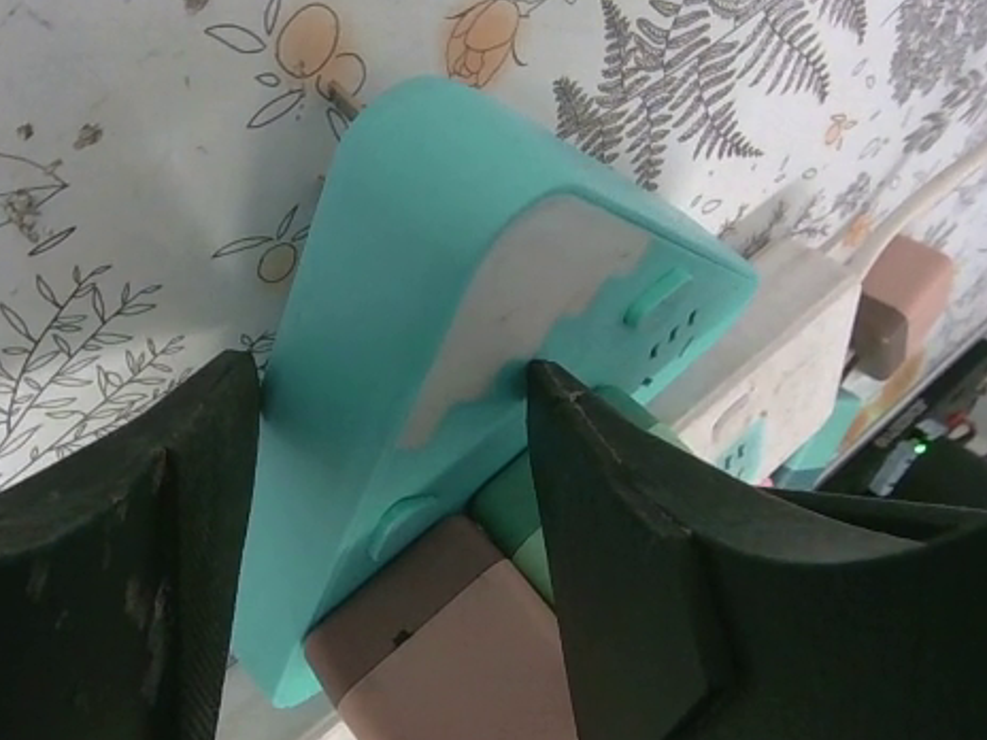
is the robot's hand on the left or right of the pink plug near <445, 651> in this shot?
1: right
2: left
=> 2
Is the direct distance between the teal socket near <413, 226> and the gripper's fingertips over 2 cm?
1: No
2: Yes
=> 2
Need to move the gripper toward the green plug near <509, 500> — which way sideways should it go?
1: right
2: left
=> 1
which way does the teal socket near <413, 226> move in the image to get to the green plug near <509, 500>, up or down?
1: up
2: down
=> 2
